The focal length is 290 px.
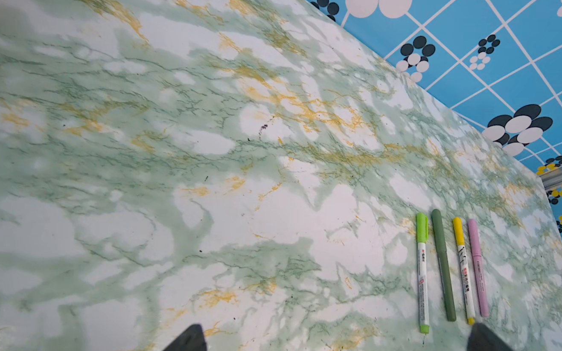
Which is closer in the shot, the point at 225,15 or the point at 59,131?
the point at 59,131

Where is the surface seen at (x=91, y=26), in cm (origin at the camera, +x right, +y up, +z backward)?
(-15.6, 11.8, -27.8)

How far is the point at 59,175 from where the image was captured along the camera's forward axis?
8.93 inches

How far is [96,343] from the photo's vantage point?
0.199 metres

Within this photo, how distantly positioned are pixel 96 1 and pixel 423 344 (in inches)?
17.79

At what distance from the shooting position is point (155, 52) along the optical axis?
295 millimetres

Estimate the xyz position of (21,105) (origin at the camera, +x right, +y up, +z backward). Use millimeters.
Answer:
(-172, 45, -234)

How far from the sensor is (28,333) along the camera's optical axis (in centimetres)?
19.1

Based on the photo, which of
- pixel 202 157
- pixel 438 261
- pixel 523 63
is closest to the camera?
pixel 202 157

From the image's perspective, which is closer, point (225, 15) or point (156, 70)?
point (156, 70)

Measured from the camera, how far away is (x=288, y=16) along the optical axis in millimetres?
411

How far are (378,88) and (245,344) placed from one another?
389 mm

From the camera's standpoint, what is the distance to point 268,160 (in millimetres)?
303

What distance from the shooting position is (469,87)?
543 mm

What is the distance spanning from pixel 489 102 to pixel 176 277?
668 millimetres

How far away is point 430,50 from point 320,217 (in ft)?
1.346

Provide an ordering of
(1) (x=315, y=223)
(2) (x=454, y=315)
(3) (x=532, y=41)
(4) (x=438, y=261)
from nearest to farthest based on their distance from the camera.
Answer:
(1) (x=315, y=223), (2) (x=454, y=315), (4) (x=438, y=261), (3) (x=532, y=41)

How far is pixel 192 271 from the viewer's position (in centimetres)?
23.5

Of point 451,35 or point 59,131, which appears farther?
point 451,35

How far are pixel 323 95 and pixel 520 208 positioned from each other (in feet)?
1.689

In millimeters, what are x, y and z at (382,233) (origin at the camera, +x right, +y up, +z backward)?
(127, -66, -334)

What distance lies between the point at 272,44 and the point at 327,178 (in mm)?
178

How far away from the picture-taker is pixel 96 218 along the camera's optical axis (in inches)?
8.86
